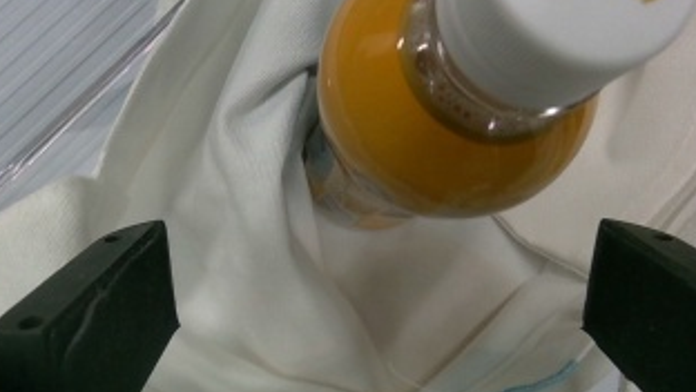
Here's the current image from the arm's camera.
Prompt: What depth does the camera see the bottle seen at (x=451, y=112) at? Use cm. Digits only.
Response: 8.7

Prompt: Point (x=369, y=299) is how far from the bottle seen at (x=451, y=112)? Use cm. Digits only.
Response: 14.6

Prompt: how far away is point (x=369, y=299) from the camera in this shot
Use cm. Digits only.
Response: 21.9

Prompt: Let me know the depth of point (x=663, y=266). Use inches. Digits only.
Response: 3.0

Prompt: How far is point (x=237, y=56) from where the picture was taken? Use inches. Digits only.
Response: 6.0

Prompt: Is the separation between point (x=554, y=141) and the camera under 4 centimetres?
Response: no

